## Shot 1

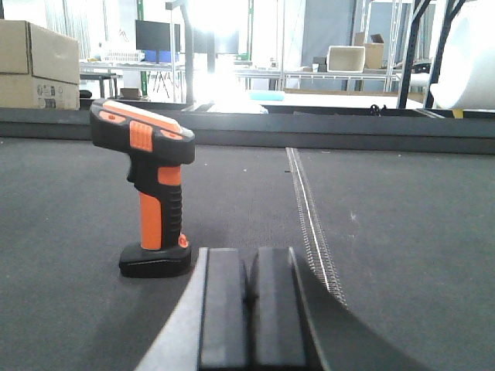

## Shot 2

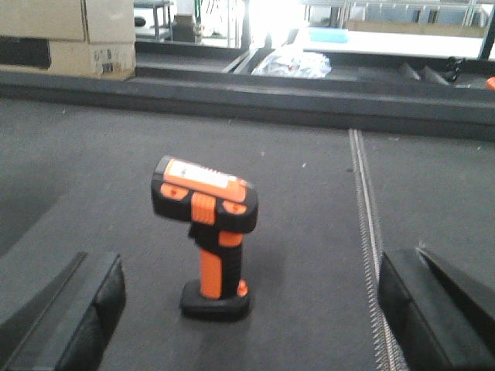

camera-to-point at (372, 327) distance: 16.9in
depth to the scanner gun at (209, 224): 14.0in
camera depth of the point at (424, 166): 29.8in
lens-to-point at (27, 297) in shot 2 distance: 17.9in
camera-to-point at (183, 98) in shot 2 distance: 38.3in
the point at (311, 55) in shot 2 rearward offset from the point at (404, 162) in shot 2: 36.1in
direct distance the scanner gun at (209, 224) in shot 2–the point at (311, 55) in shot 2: 58.4in
